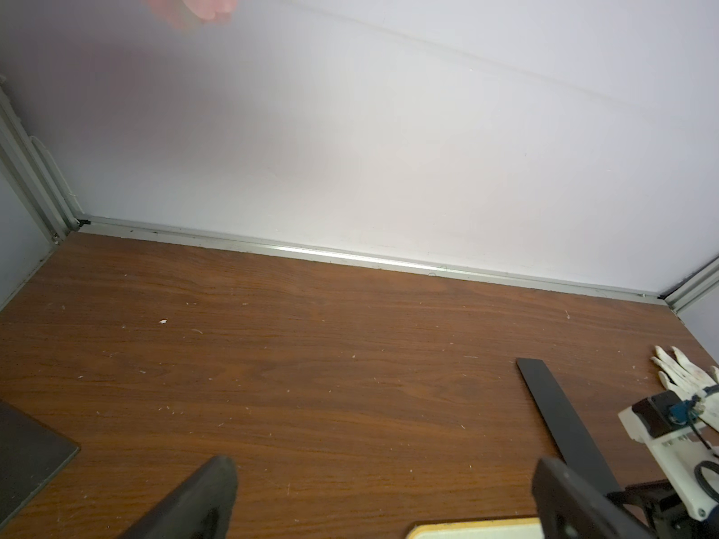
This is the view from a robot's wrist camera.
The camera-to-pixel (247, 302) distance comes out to 42.3 cm.
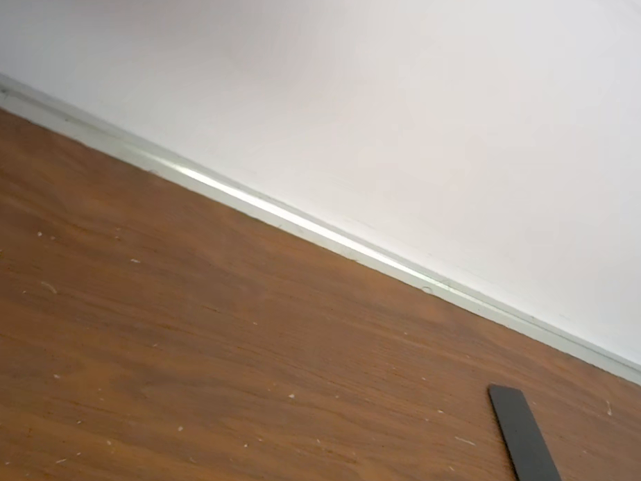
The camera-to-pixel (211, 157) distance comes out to 46.6 cm.
